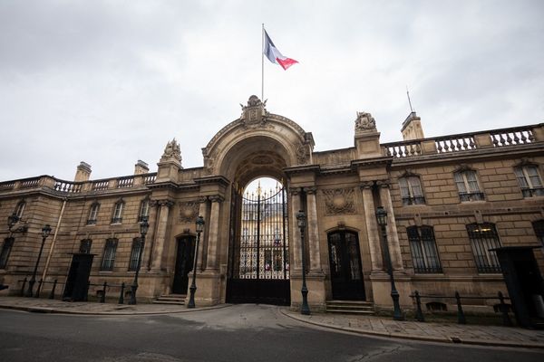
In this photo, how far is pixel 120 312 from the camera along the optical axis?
1163cm

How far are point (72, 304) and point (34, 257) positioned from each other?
28.4 ft

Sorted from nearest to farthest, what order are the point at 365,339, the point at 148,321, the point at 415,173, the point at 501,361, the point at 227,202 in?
the point at 501,361, the point at 365,339, the point at 148,321, the point at 415,173, the point at 227,202

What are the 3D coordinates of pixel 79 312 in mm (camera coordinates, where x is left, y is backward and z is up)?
(9176, -11438, -6283)

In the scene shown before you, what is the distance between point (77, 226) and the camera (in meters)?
20.5

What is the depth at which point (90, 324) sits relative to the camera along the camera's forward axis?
358 inches

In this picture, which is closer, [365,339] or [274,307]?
[365,339]

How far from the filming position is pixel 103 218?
2011cm

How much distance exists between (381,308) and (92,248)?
21242mm

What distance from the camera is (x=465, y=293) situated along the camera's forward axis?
12125mm

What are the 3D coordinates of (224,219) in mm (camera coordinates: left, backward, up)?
(3472, -17516, -2810)

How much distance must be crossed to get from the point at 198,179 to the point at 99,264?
10.4 meters

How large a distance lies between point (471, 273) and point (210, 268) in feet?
47.9

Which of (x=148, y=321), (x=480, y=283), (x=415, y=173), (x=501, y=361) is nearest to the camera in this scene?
(x=501, y=361)

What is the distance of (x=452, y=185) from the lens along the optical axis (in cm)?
1404

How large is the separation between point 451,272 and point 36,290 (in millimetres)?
27978

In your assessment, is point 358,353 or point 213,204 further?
point 213,204

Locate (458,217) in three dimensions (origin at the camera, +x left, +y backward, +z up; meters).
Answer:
(-10.41, -13.41, -2.05)

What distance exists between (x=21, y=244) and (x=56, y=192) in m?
4.71

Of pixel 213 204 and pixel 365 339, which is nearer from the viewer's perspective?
pixel 365 339

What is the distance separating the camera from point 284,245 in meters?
15.7

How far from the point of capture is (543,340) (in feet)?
24.7

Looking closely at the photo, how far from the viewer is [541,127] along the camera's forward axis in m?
13.7
